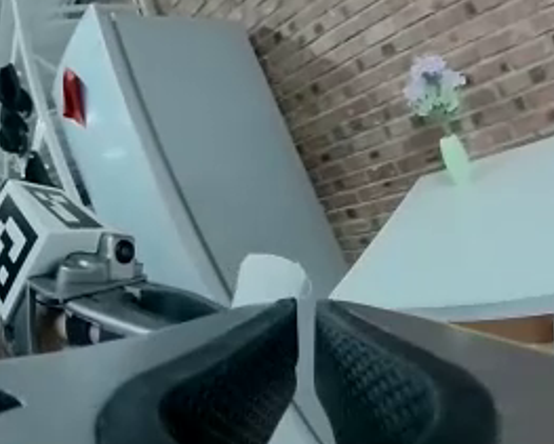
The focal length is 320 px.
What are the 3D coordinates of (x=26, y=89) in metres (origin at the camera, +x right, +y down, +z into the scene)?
(-1.147, -0.524, 1.151)

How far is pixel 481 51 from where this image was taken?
0.699 m

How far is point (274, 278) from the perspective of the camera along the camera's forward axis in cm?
17.5

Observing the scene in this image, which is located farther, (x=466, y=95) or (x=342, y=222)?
(x=342, y=222)

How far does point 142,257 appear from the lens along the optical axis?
98.6 centimetres

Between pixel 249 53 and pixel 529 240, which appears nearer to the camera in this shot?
pixel 529 240

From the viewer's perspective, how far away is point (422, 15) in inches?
29.24

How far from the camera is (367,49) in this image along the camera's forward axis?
89.3 cm

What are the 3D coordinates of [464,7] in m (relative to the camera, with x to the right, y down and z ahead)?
(0.532, -0.578, 0.664)

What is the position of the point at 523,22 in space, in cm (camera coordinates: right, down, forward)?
(67.0, -50.1, 59.3)

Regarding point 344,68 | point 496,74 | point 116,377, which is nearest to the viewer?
point 116,377

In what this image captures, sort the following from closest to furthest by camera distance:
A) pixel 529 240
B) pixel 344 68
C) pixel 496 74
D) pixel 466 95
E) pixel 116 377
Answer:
pixel 116 377 → pixel 529 240 → pixel 496 74 → pixel 466 95 → pixel 344 68

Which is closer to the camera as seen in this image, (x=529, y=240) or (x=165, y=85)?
(x=529, y=240)

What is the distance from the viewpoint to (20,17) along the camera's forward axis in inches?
36.13

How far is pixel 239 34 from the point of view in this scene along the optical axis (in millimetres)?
1030

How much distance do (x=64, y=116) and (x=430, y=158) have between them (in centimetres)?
119.4

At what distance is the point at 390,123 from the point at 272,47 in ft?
1.792

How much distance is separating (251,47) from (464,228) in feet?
3.161

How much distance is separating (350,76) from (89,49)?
0.817 meters

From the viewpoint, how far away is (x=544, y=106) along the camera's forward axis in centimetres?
66.9

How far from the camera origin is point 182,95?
0.832 m

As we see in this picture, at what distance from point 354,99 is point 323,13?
0.325 metres

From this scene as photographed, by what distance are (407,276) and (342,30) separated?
824 mm
